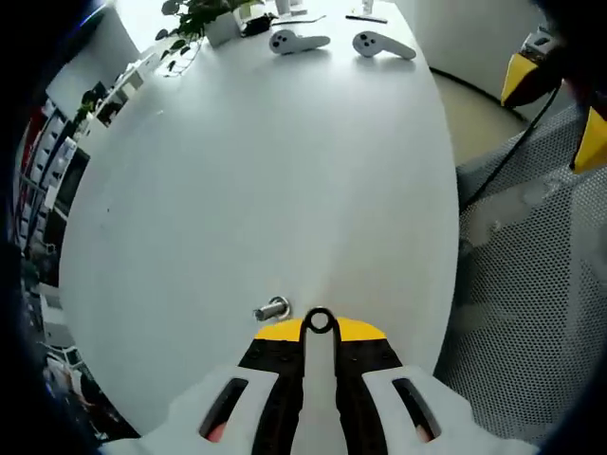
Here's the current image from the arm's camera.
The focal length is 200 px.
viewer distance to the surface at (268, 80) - 11 inches
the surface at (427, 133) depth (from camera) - 8 inches
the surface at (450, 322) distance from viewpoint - 6 inches
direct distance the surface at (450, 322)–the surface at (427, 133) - 9 inches
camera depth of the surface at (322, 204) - 8 inches
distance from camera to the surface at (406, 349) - 6 inches
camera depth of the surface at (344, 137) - 8 inches
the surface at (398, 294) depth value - 6 inches
